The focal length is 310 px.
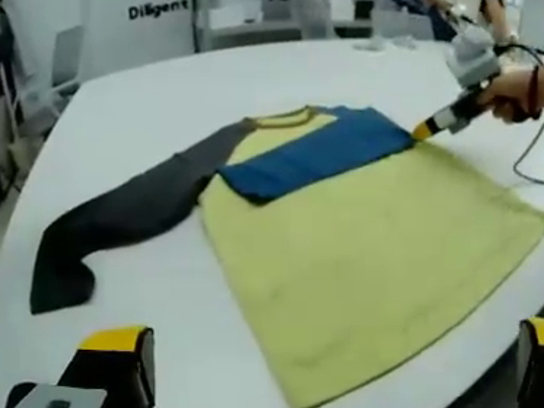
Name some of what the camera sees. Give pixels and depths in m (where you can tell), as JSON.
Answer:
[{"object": "white table", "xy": [153, 318], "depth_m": 0.240}, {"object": "dark grey sleeve", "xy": [123, 216], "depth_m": 0.333}, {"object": "yellow garment", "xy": [358, 245], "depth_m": 0.288}, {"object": "cable", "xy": [537, 181]}]

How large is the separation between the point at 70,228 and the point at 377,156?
1.346ft

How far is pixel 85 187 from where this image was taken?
39.9cm

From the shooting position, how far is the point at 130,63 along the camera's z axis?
2.25 m

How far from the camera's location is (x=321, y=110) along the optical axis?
0.54m

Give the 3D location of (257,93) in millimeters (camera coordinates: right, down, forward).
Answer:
(-37, -233, 634)

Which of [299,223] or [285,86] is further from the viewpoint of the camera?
[285,86]

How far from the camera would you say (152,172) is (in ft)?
1.34

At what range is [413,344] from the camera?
201mm

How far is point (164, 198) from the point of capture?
1.162 feet

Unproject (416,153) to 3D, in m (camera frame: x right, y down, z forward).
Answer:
(0.208, -0.073, 0.411)

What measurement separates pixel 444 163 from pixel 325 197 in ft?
0.62

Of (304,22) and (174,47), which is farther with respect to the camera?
(174,47)

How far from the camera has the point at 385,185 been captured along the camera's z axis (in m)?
0.36

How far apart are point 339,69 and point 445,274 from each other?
0.69m

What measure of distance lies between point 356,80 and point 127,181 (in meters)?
0.57

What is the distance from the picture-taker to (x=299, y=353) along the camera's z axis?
21.0 cm

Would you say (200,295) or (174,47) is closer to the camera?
(200,295)
